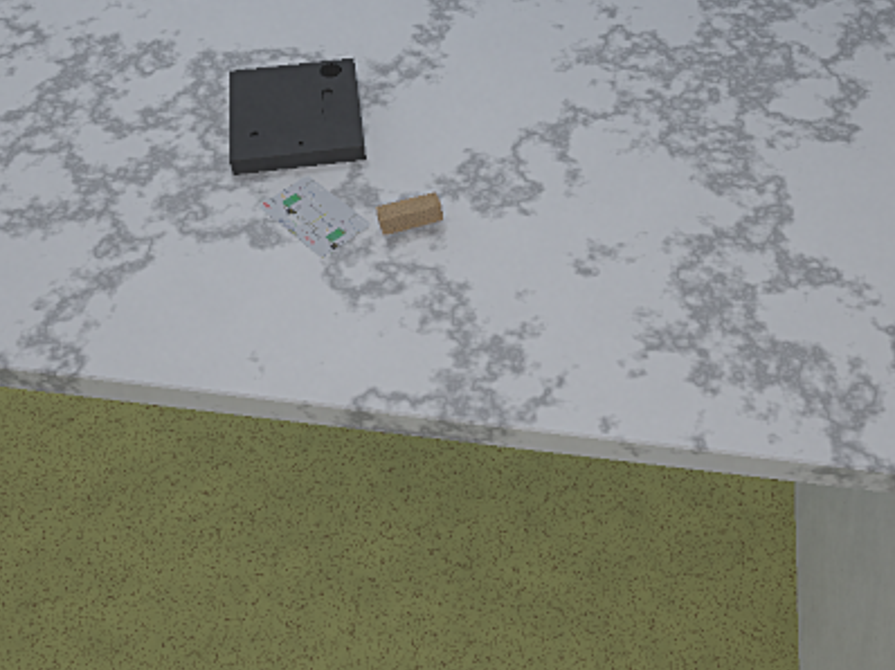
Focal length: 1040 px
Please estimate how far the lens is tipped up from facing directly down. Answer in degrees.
38
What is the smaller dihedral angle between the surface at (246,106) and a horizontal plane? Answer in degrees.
0
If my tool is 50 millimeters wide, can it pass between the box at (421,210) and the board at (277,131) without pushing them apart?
Yes
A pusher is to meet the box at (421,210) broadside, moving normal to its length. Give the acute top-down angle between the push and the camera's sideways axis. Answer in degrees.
76
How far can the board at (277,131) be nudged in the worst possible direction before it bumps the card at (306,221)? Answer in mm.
12
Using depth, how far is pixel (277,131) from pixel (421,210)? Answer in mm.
167
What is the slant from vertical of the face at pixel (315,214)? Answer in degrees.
90
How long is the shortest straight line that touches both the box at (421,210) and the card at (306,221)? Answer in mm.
7
